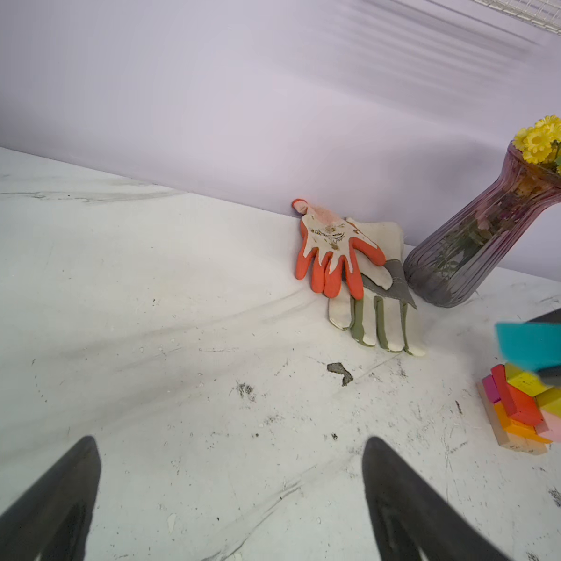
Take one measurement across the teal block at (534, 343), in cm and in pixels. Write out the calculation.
Real size ≈ 3.4 cm
Endpoints: (534, 323), (534, 372)
Apparent size = 372 - 323 = 49 px
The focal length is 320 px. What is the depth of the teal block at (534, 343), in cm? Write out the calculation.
Depth = focal length × real size / apparent size = 320 × 3.4 / 49 = 22.2 cm
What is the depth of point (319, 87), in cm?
44.3
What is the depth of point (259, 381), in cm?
33.9
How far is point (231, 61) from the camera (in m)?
0.423
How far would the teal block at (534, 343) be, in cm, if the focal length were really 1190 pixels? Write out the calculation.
Depth = focal length × real size / apparent size = 1190 × 3.4 / 49 = 82.6 cm
